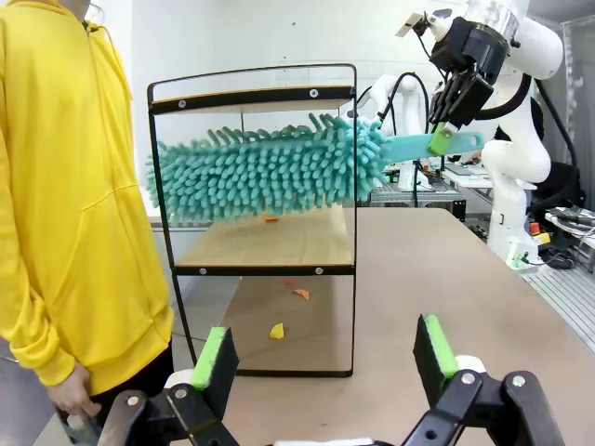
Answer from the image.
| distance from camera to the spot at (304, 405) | 35.9 cm |
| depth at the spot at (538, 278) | 85.0 cm |
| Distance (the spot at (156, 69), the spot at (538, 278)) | 237.7 cm |
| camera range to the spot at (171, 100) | 29.5 cm |
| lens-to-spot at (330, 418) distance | 33.7 cm |
